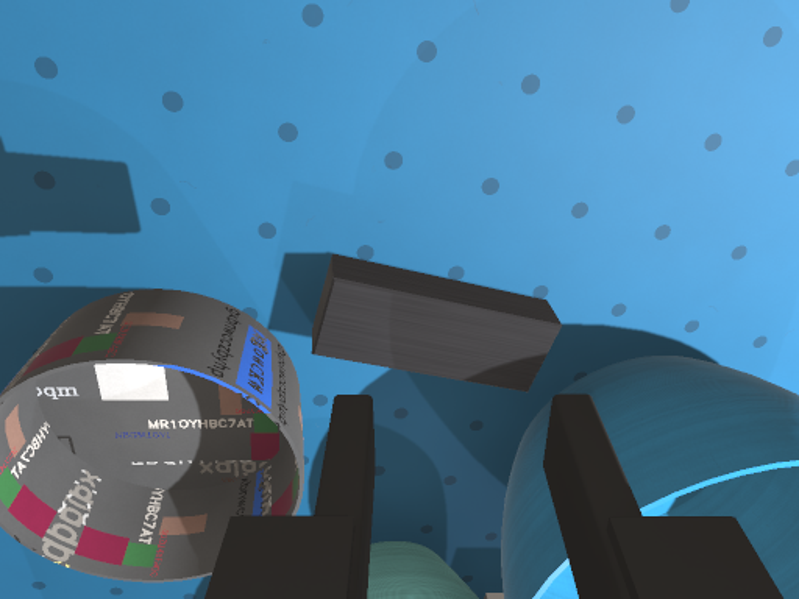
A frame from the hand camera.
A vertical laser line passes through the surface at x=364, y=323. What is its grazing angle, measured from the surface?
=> 90 degrees
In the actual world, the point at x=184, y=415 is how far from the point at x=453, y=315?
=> 11.5 centimeters
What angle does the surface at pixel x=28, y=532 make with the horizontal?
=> 87 degrees
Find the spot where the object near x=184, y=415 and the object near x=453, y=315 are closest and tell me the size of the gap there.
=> 1.3 centimeters
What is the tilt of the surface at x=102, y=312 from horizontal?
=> 85 degrees
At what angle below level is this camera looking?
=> 58 degrees
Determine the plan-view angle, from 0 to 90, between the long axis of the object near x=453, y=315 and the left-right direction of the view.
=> 17 degrees
